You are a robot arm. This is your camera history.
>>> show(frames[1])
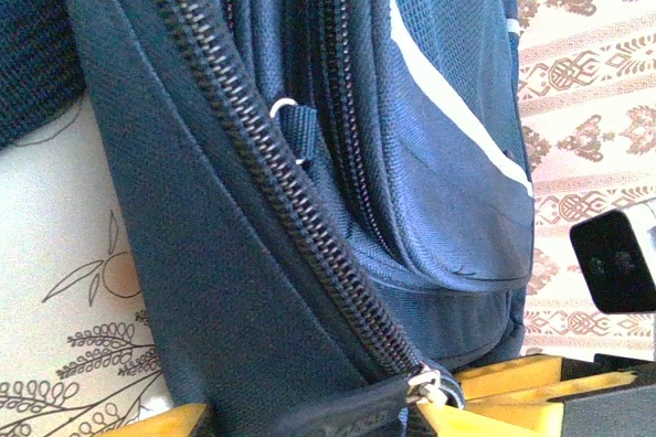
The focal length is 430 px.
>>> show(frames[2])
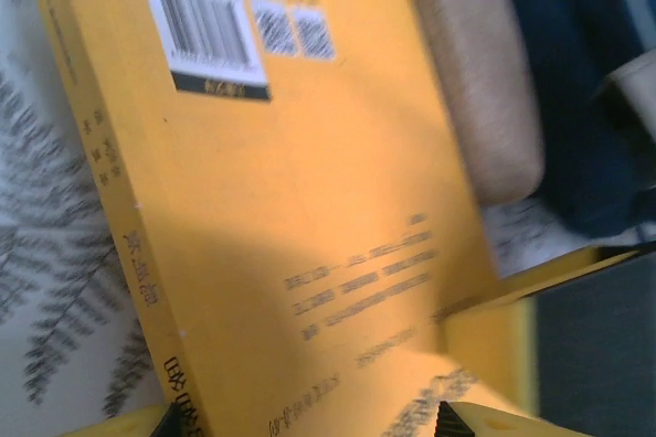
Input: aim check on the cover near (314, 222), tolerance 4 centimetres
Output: yes
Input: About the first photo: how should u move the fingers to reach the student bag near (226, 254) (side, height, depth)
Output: 1.5 centimetres to the left, 4.2 centimetres up, 0.3 centimetres back
